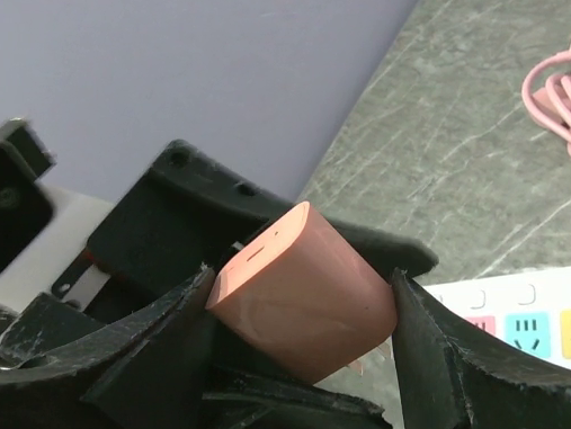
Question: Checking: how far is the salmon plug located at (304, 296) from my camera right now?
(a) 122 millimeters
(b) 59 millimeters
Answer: (a)

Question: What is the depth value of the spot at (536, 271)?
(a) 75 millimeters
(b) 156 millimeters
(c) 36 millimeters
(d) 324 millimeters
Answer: (d)

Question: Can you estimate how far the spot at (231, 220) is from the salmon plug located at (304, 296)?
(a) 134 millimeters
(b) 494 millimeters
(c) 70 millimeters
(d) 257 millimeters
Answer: (c)

